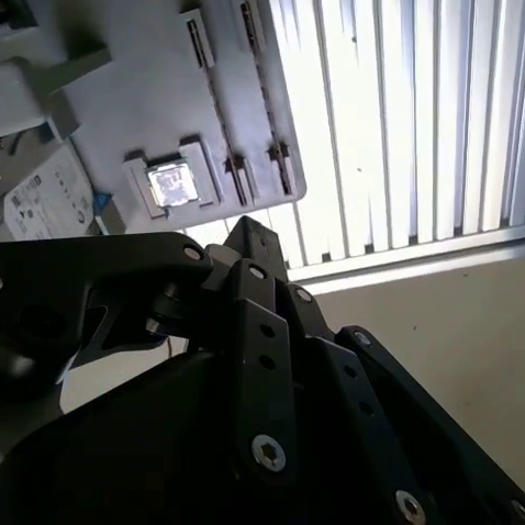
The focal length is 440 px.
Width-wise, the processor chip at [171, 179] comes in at 0.03 m.
